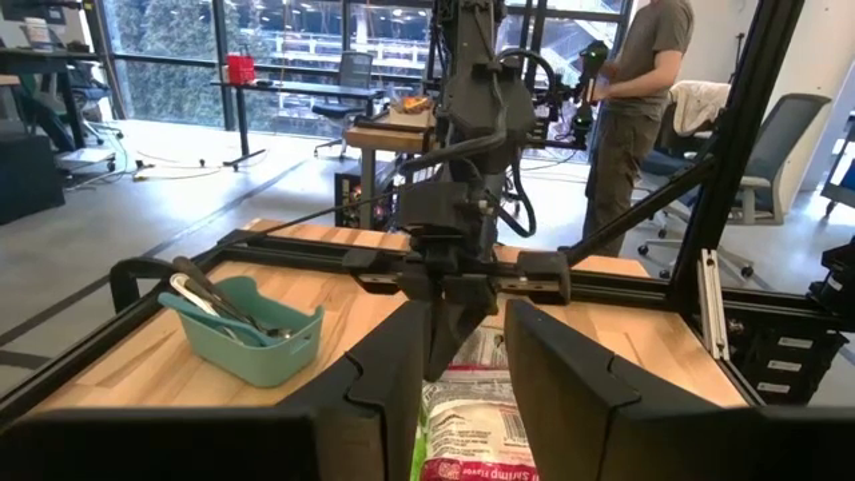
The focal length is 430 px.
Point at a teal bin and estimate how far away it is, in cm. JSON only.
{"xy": [262, 360], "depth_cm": 42.4}
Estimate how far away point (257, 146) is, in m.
4.642
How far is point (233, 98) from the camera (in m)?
4.641
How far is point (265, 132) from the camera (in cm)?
475.1
